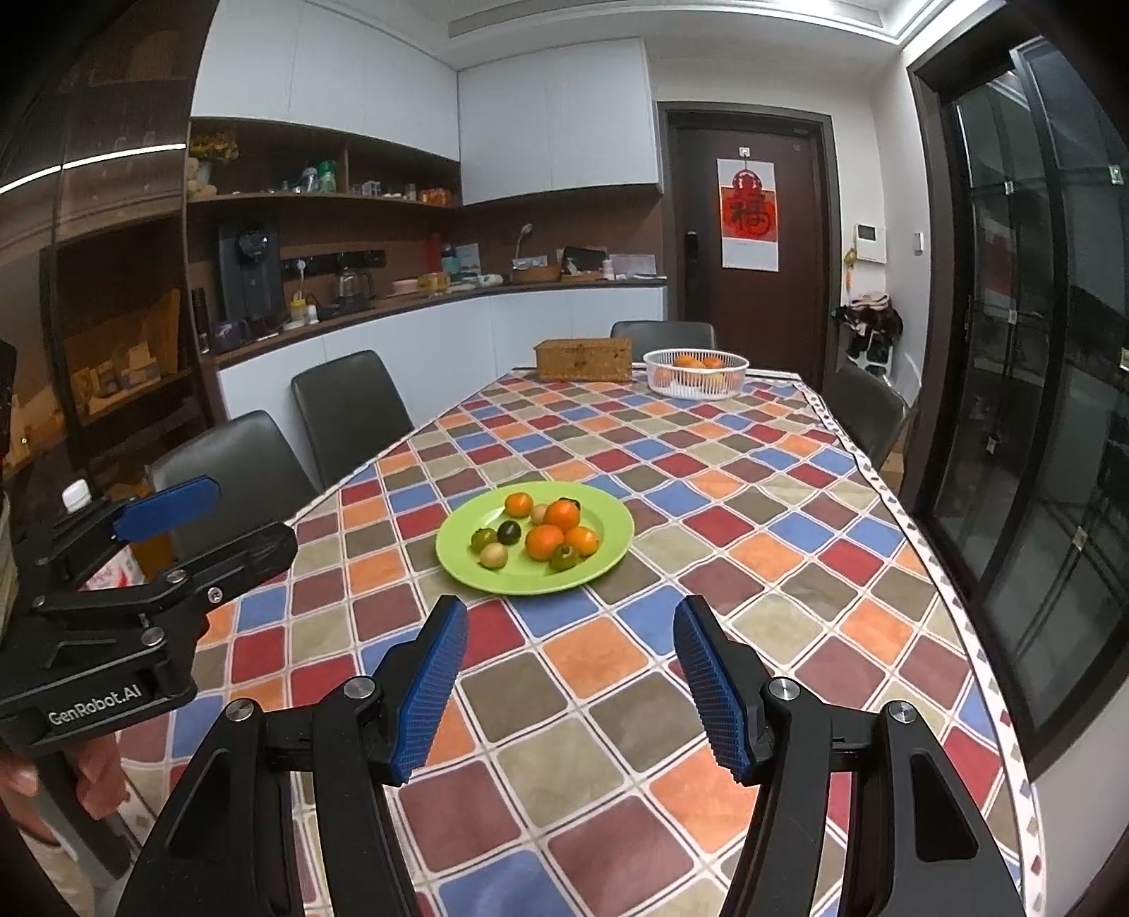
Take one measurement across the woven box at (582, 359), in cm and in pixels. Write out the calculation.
Actual size ~ 25.0 cm
Edges: (536, 359), (630, 359)
Apparent size = 630 - 536 = 94 px
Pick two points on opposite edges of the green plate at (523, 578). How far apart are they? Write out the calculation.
Actual size ~ 21.8 cm
Edges: (436, 542), (633, 533)
Apparent size = sqrt((633 - 436)**2 + (542 - 533)**2) = 197 px
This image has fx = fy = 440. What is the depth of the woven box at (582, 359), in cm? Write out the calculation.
Distance from the camera = focal length * actual size / apparent size = 440 * 25.0 / 94 = 117.0 cm
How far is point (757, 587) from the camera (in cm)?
39.6
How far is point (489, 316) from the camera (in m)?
2.093
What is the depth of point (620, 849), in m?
0.192
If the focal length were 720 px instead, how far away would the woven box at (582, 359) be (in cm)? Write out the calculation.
Distance from the camera = focal length * actual size / apparent size = 720 * 25.0 / 94 = 191.5 cm
